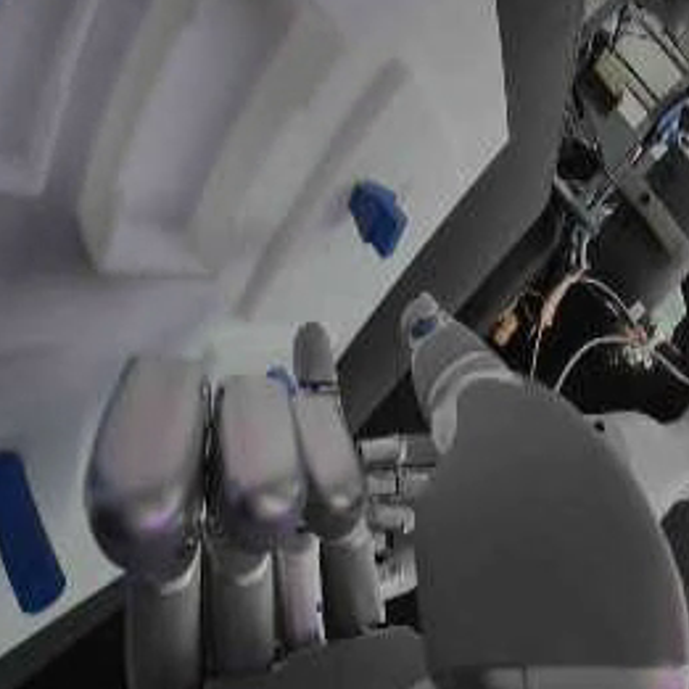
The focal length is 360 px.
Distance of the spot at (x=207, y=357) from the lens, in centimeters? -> 15.9
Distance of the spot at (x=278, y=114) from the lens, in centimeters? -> 10.5
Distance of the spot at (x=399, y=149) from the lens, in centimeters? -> 15.6
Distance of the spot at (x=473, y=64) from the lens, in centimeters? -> 14.8
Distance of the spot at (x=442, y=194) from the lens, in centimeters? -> 22.7
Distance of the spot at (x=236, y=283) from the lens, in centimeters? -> 14.8
